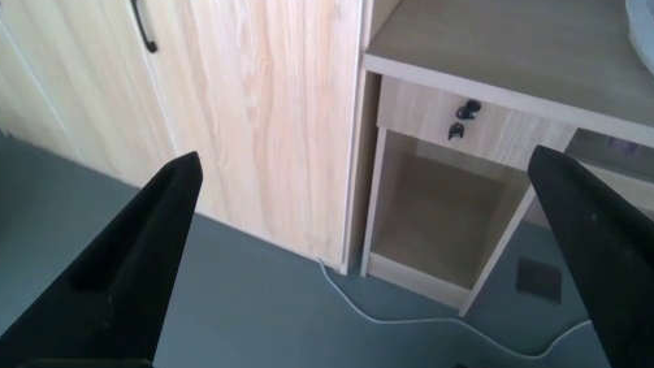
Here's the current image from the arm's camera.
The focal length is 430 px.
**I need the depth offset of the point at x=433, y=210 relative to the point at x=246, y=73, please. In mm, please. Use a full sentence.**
Relative to the camera, the point at x=433, y=210 is deeper than the point at x=246, y=73 by 364 millimetres.

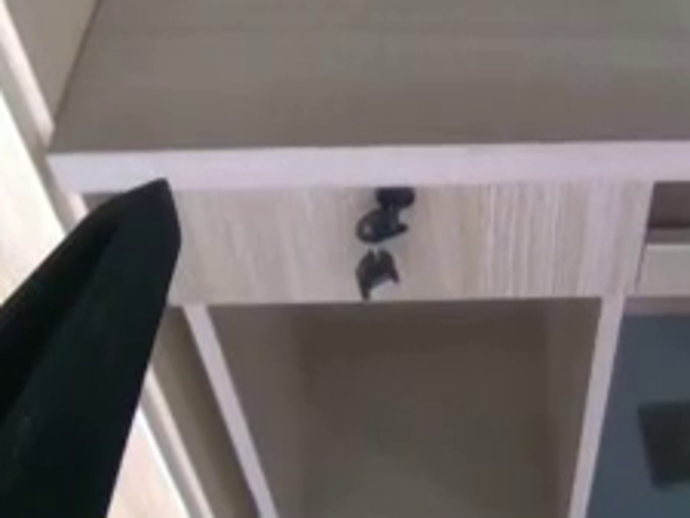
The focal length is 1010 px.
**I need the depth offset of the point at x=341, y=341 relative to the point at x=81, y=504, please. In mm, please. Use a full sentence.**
Relative to the camera, the point at x=341, y=341 is deeper than the point at x=81, y=504 by 919 millimetres.

